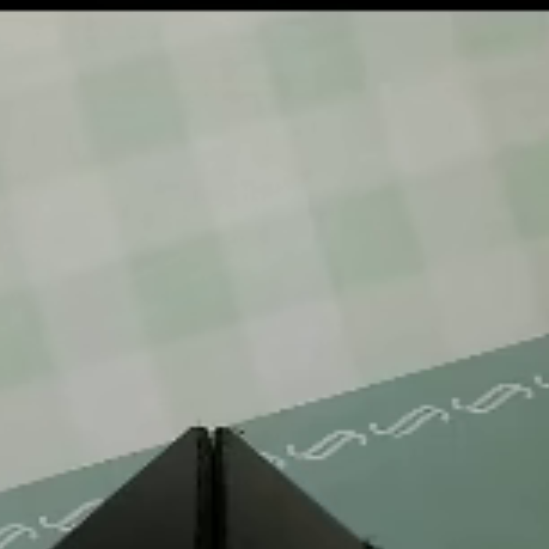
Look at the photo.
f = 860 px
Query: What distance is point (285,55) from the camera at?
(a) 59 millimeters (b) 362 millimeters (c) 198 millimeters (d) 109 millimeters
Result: (b)
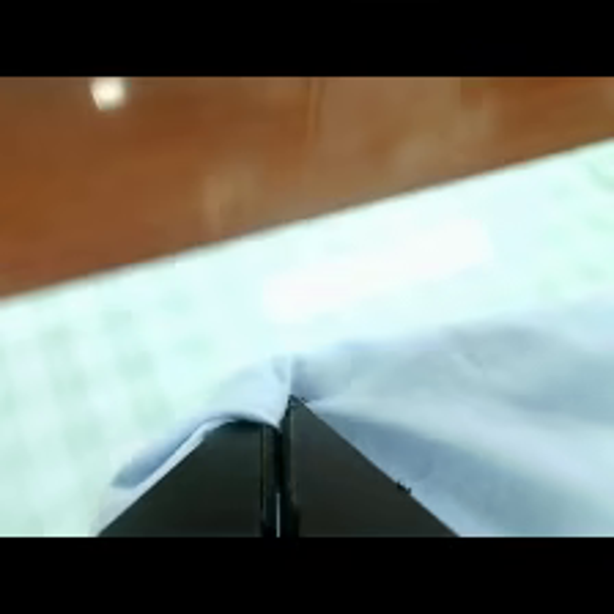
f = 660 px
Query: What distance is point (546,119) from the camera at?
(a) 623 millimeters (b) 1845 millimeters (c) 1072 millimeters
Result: (c)
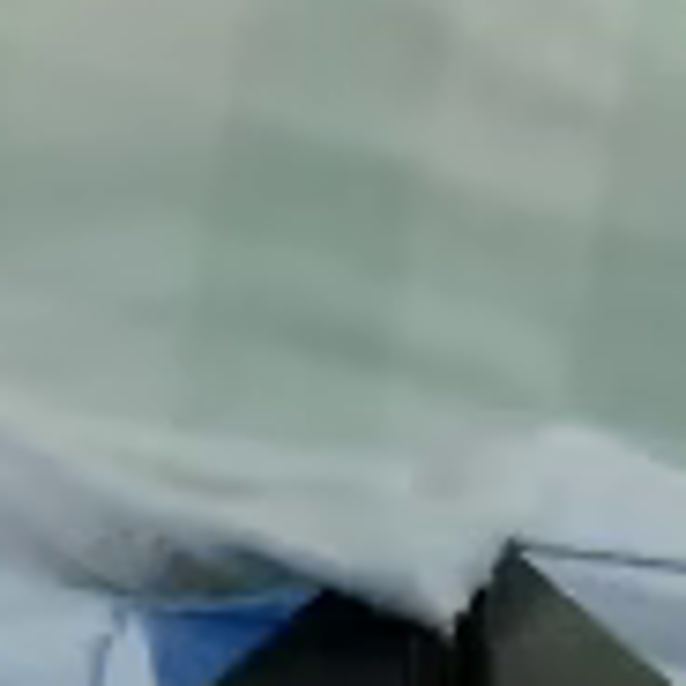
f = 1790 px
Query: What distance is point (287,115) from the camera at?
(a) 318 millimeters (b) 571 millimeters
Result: (a)
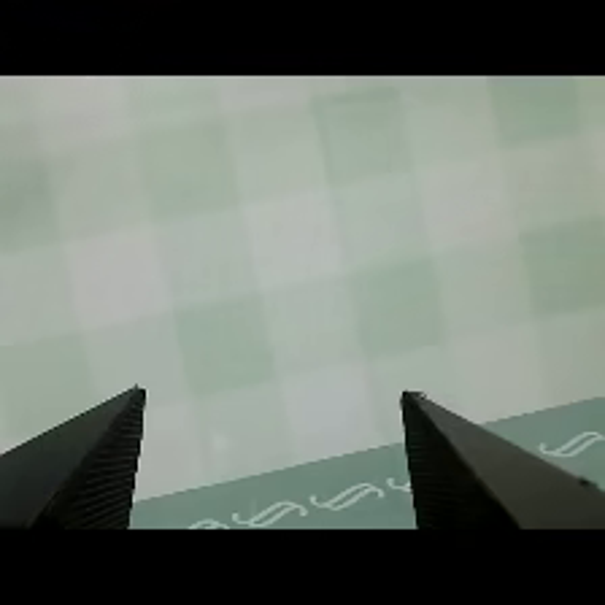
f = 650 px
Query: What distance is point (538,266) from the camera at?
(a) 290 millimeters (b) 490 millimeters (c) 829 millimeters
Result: (a)
